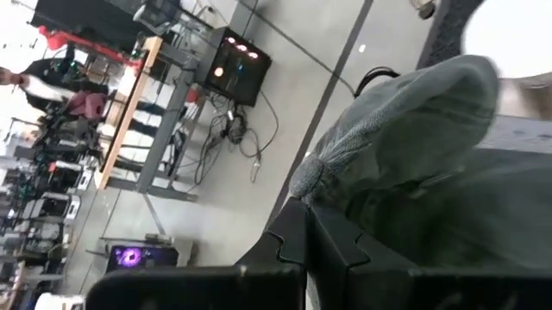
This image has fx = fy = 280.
Note to self: check how much farther pixel <236, 67> is from the camera than pixel <134, 288>. Report lengths in millimetres. -> 2195
Using depth, how far is pixel <305, 182> from pixel <323, 222>? Report lengths in millimetres. -> 24
What's the z-distance of pixel <289, 258> from the camera? Report lengths in millimetres. -> 61
Looking at this photo, what's the depth of pixel <305, 182>? Report lengths in millimetres. -> 102
